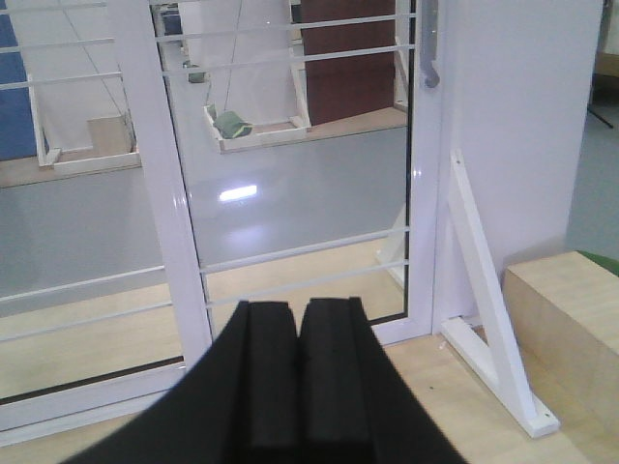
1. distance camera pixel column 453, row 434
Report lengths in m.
Around 1.088m
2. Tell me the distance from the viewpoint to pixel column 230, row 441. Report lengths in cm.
Around 6.9cm
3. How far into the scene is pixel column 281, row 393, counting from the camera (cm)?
Around 8.5cm
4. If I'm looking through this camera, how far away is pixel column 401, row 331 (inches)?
Around 54.4in
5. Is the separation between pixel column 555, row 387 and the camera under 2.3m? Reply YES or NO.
YES
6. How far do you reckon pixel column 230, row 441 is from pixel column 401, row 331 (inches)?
Around 54.5in
